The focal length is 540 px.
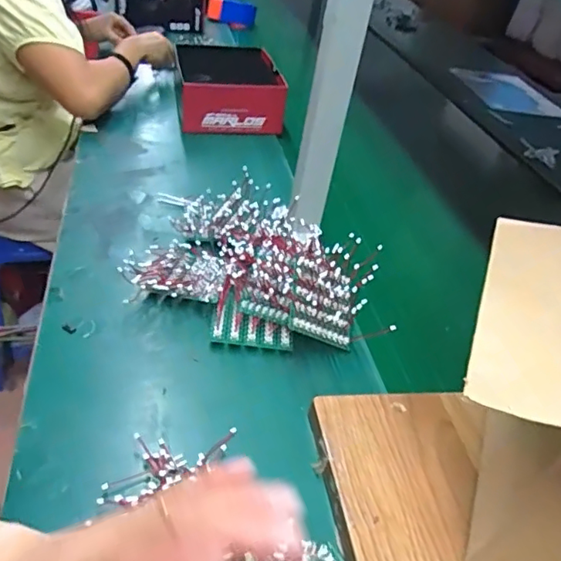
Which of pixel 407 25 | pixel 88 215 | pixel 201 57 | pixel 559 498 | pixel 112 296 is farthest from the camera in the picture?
pixel 407 25

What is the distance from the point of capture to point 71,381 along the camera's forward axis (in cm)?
50.9

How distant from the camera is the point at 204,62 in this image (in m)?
1.117

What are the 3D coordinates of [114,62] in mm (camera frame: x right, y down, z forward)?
(-296, -388, 945)

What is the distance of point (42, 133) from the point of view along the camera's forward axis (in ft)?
3.500

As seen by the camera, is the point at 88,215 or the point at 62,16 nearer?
the point at 88,215

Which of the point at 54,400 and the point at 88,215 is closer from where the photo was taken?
the point at 54,400

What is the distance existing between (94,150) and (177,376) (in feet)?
1.647

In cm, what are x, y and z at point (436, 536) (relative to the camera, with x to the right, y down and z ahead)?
(11.7, 19.3, 42.1)

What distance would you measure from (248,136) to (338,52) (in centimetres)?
41.1

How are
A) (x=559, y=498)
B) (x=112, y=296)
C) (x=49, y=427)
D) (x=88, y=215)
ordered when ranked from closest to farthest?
(x=559, y=498)
(x=49, y=427)
(x=112, y=296)
(x=88, y=215)

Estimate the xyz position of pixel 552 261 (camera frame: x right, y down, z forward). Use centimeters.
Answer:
(20.8, -1.5, 43.1)

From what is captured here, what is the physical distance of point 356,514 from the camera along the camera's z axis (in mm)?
423

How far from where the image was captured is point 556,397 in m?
0.321

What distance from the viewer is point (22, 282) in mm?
1400

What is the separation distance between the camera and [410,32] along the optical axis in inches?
71.30

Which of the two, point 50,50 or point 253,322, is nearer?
point 253,322

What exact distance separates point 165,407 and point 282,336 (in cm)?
14.2

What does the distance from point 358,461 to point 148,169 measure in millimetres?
580

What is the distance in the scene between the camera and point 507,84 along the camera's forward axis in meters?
1.623

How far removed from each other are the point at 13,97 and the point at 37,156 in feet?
0.386

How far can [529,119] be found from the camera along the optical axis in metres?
1.321

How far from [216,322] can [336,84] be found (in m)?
0.310
